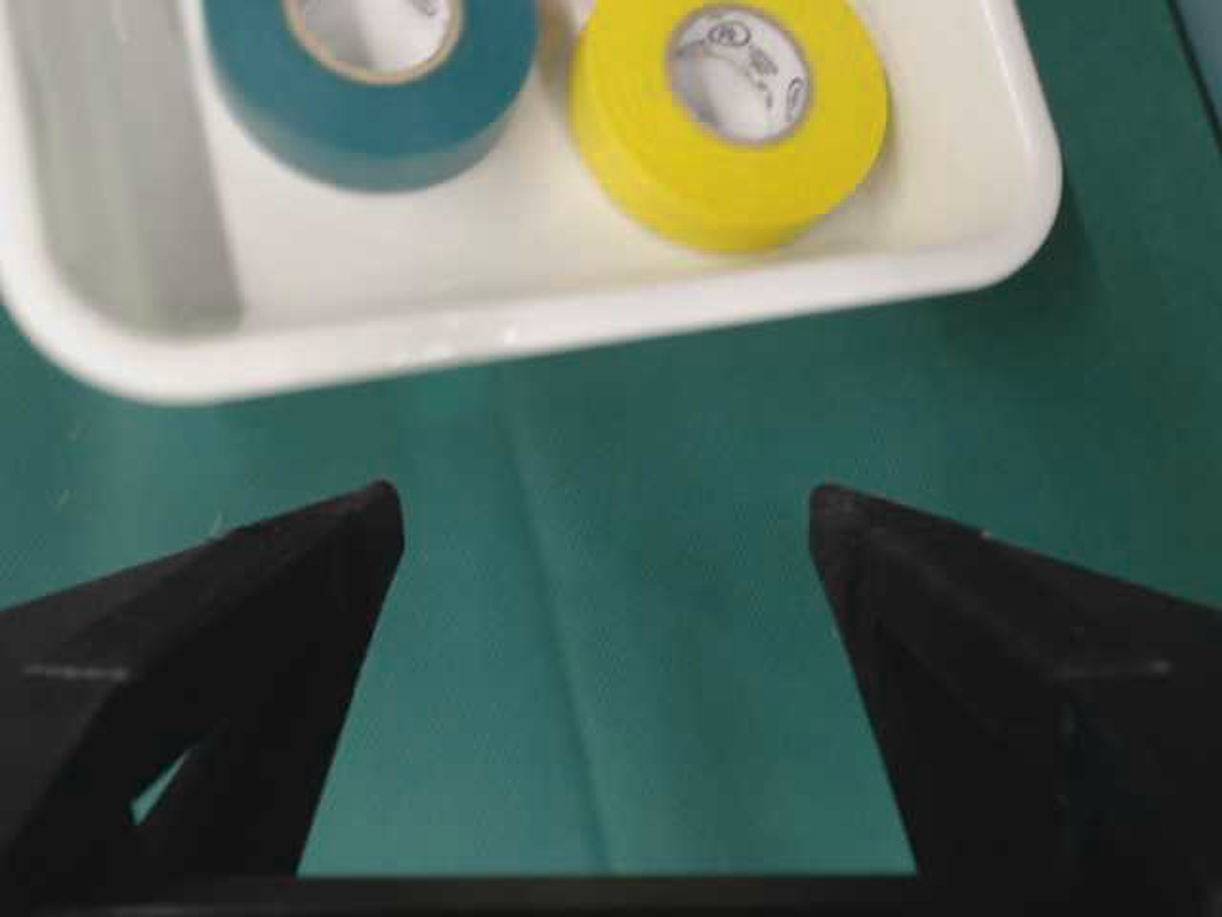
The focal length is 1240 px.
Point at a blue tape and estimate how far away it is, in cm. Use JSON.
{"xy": [358, 134], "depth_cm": 26.2}
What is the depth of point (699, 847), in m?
0.268
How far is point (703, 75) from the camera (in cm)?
30.3
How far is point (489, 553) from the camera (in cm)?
27.0
